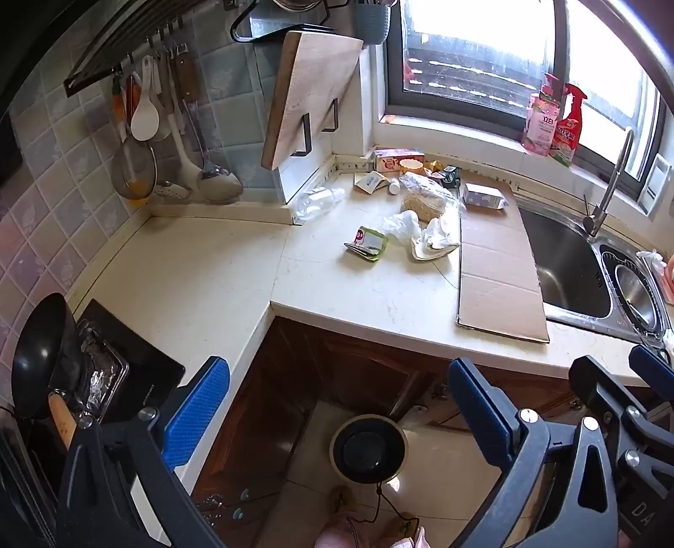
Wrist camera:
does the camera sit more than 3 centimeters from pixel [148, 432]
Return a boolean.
True

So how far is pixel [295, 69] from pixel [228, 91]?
15.9 centimeters

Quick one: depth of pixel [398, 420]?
77.8 centimeters

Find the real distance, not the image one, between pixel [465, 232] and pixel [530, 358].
27.0 centimeters

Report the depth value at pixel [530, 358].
29.2 centimeters

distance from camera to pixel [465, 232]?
45.6 centimeters

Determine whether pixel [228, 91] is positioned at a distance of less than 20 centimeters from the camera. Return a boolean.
False

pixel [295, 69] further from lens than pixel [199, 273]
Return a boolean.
False

